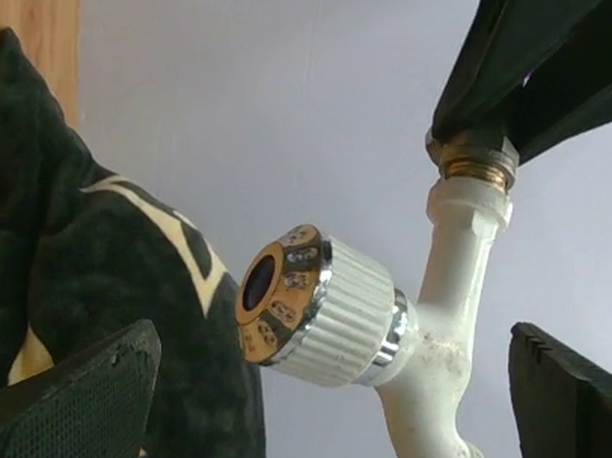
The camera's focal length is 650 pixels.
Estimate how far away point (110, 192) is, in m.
0.475
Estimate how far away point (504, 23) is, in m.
0.175
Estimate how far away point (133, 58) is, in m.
0.674
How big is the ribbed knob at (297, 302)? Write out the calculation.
True size ~ 4.2 cm
Edges: (247, 274), (390, 354)
Size in pixels = sqrt((390 - 247)**2 + (354 - 274)**2) = 164 px
